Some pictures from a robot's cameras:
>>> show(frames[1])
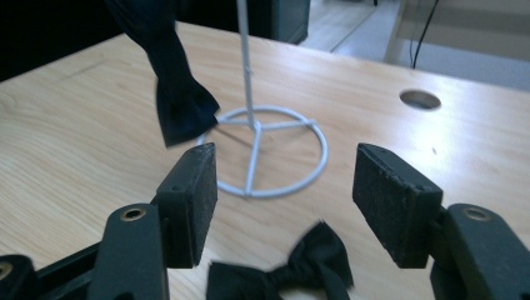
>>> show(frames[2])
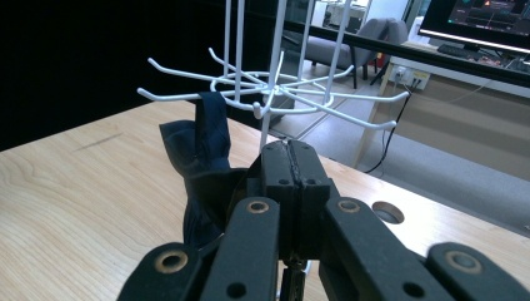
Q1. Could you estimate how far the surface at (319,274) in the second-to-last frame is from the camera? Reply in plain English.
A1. Depth: 17.5 cm.

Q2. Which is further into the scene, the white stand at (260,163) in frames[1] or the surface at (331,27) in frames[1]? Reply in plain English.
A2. Looks like the surface at (331,27) in frames[1].

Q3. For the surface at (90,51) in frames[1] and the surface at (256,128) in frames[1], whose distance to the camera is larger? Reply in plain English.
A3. My answer is the surface at (90,51) in frames[1].

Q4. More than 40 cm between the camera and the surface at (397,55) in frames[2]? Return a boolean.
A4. true

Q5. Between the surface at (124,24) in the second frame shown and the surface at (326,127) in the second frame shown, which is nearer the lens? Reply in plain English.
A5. Closer: the surface at (124,24) in the second frame shown

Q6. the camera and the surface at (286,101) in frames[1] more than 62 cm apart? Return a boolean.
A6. false

